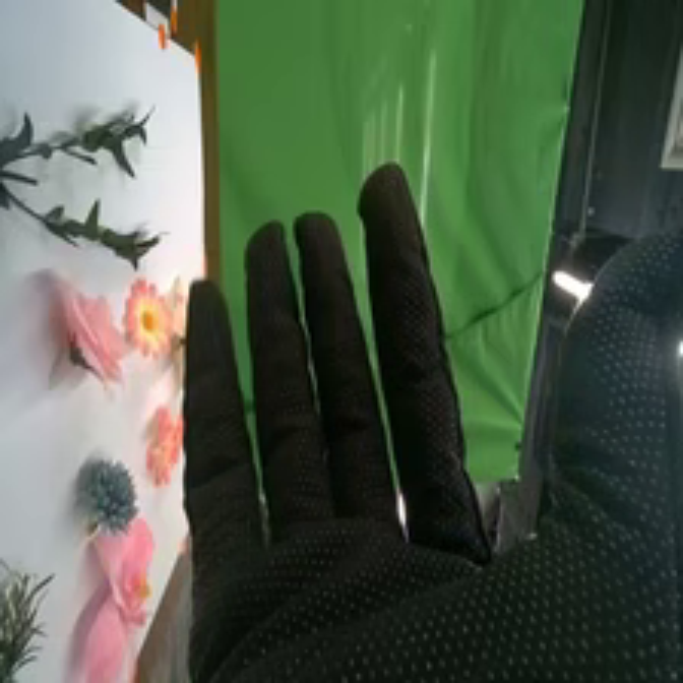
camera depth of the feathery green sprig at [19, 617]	187 mm
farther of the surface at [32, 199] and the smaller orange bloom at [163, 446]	the smaller orange bloom at [163, 446]
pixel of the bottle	not found
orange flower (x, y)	[147, 318]
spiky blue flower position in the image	[108, 495]
